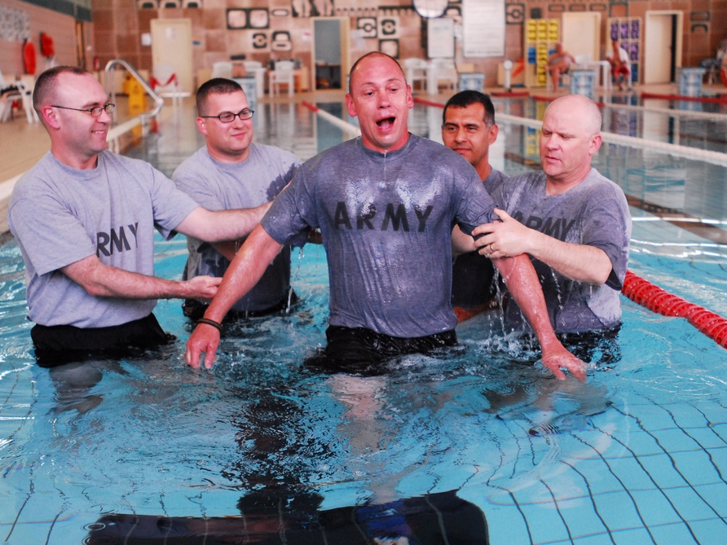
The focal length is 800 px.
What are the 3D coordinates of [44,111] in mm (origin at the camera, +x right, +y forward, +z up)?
(-1212, 3065, 613)

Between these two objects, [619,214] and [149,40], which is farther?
[149,40]

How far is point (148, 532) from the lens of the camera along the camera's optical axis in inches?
91.3

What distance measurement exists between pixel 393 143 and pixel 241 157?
135cm

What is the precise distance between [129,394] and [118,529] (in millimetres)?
1009

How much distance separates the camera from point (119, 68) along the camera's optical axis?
27.9m

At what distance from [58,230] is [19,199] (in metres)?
0.19

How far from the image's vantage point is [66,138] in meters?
3.09

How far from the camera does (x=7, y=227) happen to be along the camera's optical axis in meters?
6.58

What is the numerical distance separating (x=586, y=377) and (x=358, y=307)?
0.95 meters

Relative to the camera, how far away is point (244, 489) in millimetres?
2553

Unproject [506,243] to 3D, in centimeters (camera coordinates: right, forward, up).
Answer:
(51, 286, 10)

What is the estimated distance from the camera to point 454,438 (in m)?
2.88

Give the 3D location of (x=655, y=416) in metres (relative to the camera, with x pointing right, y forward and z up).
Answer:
(1.11, 3.04, -0.55)

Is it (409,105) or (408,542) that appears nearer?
(408,542)

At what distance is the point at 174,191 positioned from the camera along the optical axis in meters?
3.49

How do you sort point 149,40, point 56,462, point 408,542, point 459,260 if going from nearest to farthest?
point 408,542
point 56,462
point 459,260
point 149,40

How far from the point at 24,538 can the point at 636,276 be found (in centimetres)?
386

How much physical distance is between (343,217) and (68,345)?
50.2 inches

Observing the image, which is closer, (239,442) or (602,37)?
(239,442)

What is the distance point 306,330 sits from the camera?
13.9 feet

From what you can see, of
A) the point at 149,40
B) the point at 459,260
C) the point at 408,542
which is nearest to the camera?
the point at 408,542

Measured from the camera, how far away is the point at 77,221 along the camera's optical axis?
3.12 meters
